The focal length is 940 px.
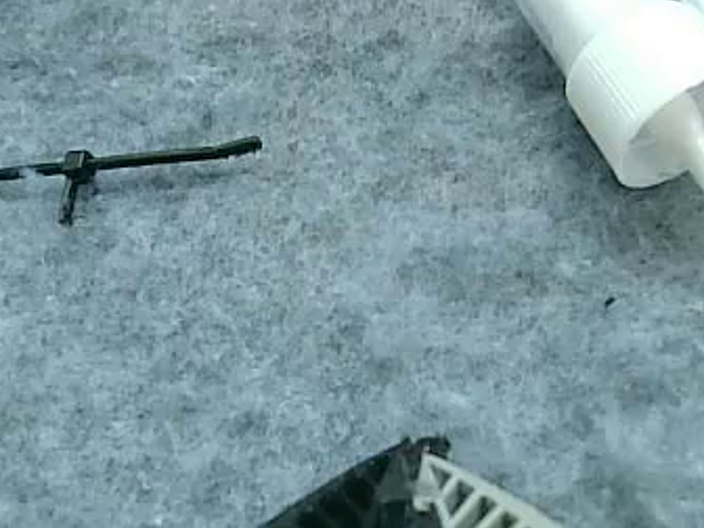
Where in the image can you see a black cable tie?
(72, 170)

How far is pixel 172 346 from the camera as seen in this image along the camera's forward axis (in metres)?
0.163

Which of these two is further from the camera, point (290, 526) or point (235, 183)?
point (235, 183)

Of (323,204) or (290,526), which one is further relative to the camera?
(323,204)

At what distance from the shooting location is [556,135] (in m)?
0.156

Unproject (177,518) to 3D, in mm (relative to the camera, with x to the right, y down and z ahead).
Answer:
(-28, 41, 152)

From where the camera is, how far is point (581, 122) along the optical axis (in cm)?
15.6

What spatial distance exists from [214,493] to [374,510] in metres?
0.042

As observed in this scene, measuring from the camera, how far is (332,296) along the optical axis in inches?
6.21

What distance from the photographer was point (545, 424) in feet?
0.457

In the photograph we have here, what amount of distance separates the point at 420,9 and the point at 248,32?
3.3cm

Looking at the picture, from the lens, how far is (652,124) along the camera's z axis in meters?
0.137

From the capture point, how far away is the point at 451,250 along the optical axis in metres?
0.154

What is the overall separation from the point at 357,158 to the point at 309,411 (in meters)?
0.045

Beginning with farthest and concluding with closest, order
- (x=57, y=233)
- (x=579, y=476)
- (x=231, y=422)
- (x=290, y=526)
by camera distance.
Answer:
1. (x=57, y=233)
2. (x=231, y=422)
3. (x=579, y=476)
4. (x=290, y=526)

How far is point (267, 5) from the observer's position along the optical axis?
0.600ft

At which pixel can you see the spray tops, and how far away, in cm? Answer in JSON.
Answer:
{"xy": [658, 66], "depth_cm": 13.3}

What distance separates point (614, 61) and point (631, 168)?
16 mm

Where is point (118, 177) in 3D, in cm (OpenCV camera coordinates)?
(-4.2, -1.6, 17.9)
